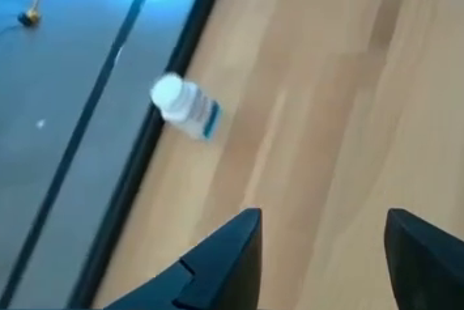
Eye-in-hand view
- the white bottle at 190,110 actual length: 0.09 m
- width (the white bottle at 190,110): 0.05 m
